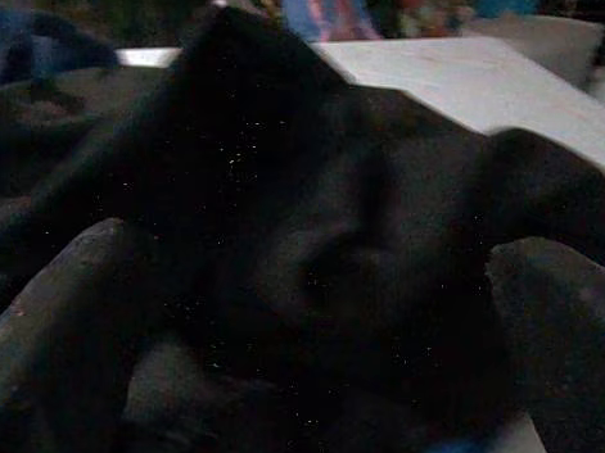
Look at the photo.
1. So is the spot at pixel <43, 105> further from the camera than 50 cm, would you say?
No
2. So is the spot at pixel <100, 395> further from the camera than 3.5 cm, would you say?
Yes
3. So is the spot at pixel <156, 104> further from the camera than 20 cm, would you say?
No
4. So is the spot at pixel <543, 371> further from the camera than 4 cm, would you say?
Yes
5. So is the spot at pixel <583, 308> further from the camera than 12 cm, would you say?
No
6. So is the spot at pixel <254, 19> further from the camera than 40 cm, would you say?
No
